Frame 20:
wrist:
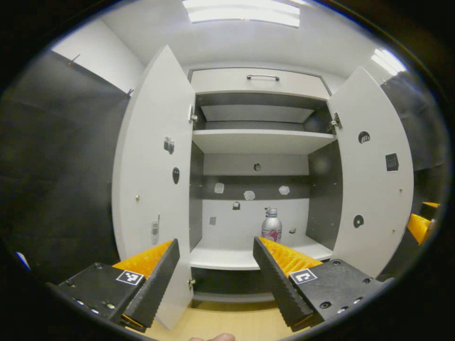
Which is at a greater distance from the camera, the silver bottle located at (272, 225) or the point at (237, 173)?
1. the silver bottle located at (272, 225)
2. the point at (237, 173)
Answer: 2
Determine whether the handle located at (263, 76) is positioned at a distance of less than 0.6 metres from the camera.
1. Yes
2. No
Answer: 1
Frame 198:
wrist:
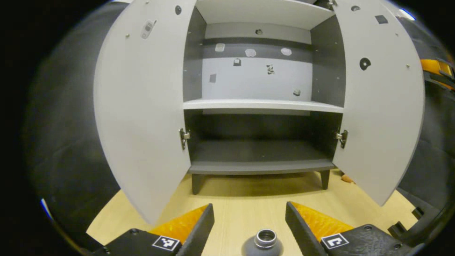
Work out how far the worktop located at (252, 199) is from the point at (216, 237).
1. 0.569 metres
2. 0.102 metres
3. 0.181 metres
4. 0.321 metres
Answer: 3
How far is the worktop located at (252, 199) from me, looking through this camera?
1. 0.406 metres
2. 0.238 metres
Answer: 1
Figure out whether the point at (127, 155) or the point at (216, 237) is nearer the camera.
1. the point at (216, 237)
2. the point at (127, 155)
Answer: 2
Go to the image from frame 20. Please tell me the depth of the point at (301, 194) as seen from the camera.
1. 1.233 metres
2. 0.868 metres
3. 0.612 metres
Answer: 3
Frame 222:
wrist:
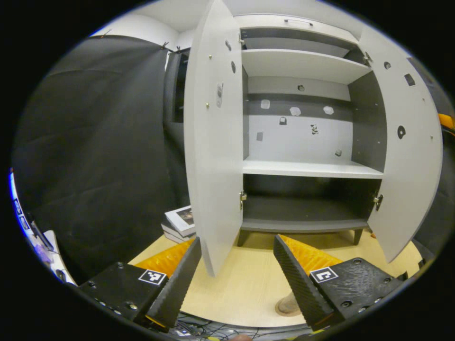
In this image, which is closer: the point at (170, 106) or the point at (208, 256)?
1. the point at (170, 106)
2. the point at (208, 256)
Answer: 2
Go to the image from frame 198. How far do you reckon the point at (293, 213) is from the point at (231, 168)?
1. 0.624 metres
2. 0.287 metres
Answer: 2
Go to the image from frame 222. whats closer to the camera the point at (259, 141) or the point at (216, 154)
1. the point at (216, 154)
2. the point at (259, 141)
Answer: 1
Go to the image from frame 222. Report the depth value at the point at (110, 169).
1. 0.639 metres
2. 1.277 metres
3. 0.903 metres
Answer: 1
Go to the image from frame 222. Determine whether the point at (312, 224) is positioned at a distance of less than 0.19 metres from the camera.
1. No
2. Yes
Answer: 1
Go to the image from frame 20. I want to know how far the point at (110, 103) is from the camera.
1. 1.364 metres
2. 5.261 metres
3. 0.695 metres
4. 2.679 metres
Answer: 3
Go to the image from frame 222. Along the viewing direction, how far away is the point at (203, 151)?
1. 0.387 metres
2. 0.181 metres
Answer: 2
